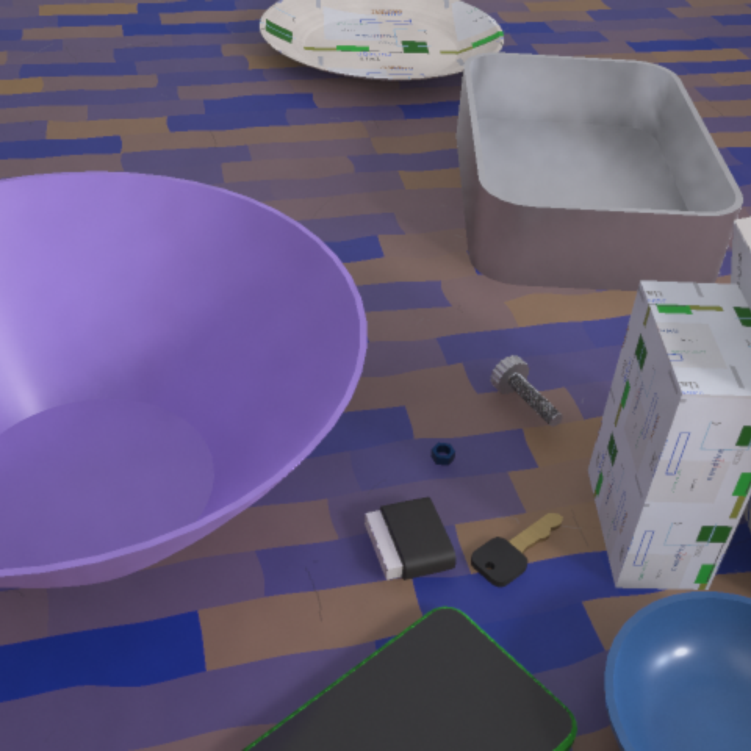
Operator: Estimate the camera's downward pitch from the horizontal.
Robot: about 41 deg
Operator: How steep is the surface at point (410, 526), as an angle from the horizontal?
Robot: about 0 deg
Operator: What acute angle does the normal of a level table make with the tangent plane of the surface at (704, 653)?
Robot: about 52 deg
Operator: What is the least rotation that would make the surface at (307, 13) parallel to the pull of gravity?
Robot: about 66 deg
